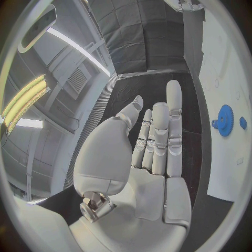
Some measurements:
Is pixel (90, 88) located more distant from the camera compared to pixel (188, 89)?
Yes.
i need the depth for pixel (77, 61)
119 cm.
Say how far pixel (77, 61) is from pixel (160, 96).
190 cm.
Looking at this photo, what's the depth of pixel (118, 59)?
96 cm.
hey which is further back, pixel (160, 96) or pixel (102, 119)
Pixel (102, 119).
